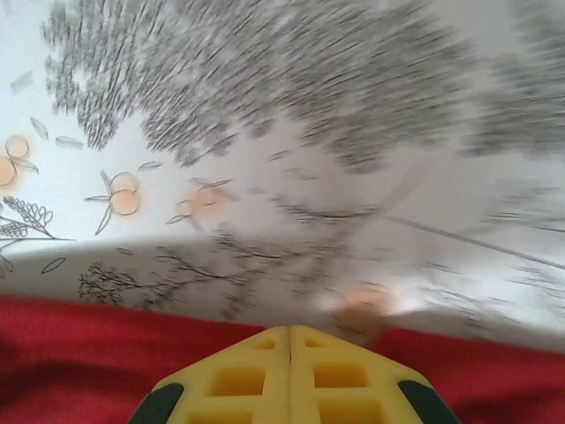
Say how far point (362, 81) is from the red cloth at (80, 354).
0.135 meters
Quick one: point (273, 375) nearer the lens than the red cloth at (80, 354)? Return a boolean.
true
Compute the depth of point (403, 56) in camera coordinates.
0.114 meters
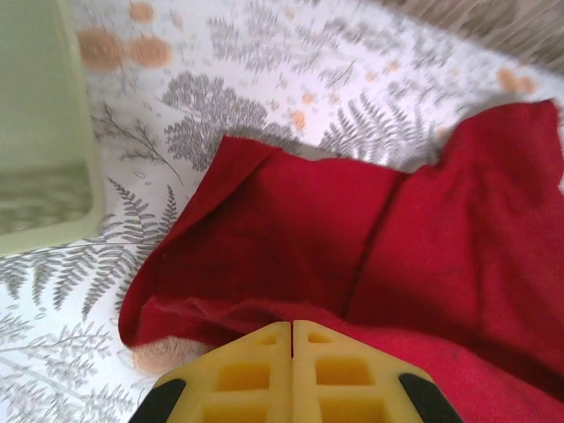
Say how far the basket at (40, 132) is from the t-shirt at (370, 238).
0.280 meters
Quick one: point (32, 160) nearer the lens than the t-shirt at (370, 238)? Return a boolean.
true
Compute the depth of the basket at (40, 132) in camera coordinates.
0.247 meters
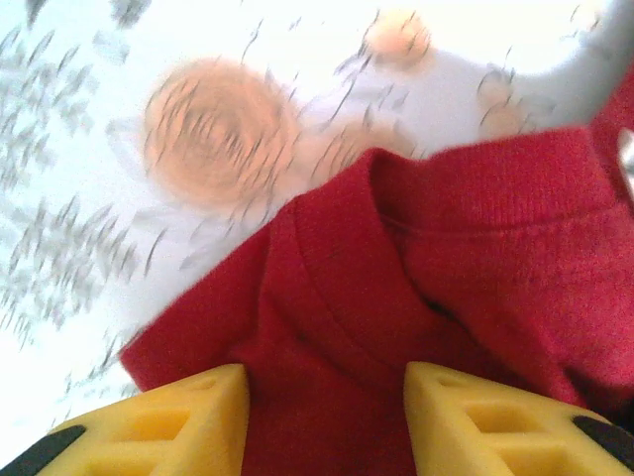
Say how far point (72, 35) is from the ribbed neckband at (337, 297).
0.096 meters
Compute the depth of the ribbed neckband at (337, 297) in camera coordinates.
0.090 meters
